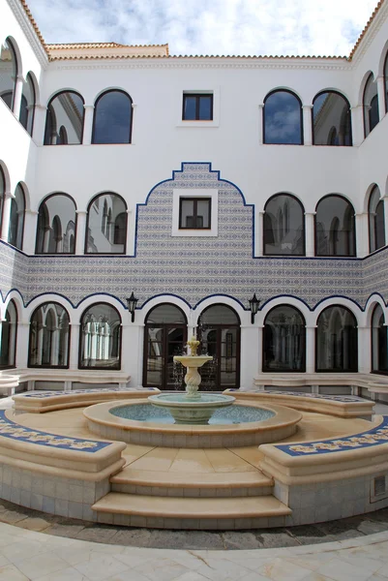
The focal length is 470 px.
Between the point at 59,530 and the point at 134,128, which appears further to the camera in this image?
the point at 134,128

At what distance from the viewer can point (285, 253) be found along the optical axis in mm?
12984

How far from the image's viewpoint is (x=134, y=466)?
4.64 meters

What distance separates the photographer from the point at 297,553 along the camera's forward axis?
331 cm

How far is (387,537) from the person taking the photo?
363 centimetres

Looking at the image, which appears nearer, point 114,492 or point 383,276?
point 114,492

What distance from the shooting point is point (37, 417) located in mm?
7141

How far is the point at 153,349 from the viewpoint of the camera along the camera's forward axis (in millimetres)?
12773

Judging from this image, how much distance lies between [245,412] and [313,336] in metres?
5.70

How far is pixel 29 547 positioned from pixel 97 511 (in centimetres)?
67

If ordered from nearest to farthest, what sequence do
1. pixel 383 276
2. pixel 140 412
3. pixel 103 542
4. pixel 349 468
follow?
pixel 103 542 → pixel 349 468 → pixel 140 412 → pixel 383 276

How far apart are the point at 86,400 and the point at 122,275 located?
4799 mm

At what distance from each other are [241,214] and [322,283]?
2.93 meters

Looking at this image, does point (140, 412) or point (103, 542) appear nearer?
point (103, 542)

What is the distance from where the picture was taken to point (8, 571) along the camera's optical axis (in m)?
2.95

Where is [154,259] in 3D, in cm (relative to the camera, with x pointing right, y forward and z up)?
(-109, 1288, 84)

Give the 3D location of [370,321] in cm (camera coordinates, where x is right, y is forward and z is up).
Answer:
(472, 1252, -82)

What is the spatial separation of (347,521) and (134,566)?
1953 millimetres

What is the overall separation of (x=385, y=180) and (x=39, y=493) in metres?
10.4

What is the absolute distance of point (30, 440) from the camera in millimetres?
4555

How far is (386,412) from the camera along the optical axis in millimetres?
9766

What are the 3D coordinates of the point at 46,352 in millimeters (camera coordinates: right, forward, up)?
(-4110, 13055, -1744)

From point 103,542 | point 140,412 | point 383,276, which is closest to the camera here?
point 103,542
